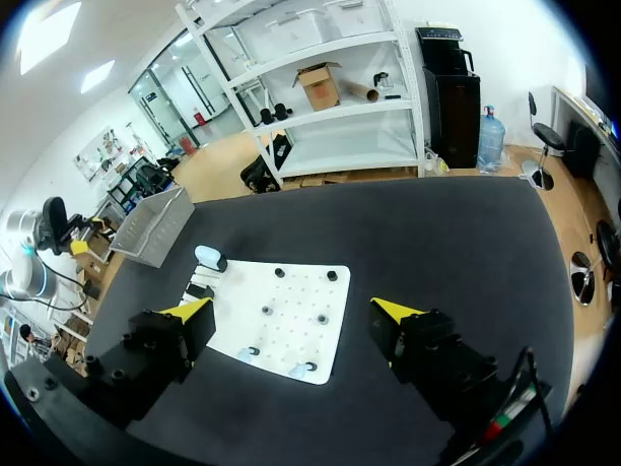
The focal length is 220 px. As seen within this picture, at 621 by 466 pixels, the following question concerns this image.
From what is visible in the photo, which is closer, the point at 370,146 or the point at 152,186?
the point at 370,146

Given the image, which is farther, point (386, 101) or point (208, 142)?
point (208, 142)

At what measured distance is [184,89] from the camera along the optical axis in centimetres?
276.7

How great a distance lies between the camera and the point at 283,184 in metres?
1.764

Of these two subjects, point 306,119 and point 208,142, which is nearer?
point 306,119

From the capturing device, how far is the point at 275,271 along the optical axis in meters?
0.310

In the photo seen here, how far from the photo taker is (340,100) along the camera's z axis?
1.219 meters

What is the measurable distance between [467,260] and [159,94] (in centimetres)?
487.4

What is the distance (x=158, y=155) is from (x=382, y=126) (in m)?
4.249

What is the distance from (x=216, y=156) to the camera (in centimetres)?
298.6

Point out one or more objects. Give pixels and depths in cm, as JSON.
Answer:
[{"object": "earbuds", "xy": [252, 352], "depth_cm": 23.8}, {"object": "board", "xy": [321, 285], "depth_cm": 28.6}]

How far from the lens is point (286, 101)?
153.3 centimetres

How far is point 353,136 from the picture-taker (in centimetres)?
167.4

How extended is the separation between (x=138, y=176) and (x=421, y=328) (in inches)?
116.75

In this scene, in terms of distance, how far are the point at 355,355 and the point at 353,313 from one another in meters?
0.055

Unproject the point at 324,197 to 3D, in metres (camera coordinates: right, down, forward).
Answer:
(0.026, -0.067, 0.403)

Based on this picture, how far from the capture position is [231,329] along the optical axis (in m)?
0.280

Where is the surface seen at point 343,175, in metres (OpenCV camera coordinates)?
(0.254, -0.439, 1.586)
